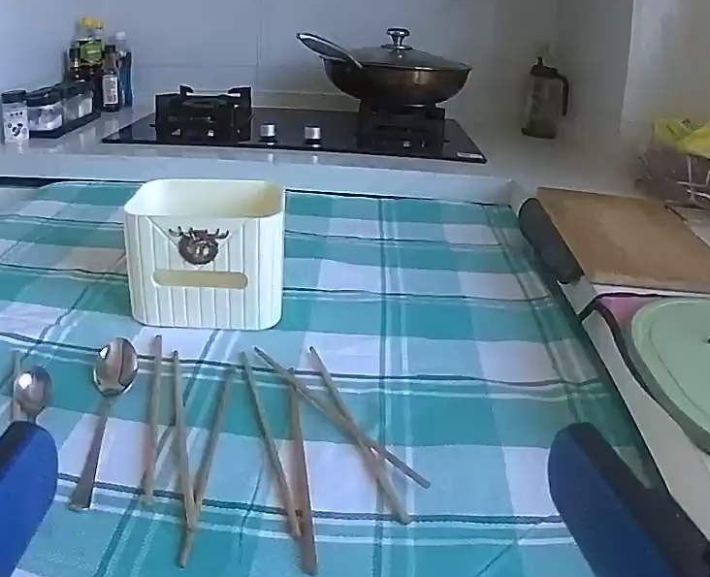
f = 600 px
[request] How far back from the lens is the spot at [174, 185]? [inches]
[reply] 26.1 inches
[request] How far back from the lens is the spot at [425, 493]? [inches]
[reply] 16.8 inches
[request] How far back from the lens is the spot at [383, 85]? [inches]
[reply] 44.2 inches
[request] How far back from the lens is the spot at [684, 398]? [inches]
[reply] 16.2 inches
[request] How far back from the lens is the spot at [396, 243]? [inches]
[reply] 33.7 inches
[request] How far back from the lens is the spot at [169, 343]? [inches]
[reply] 22.8 inches
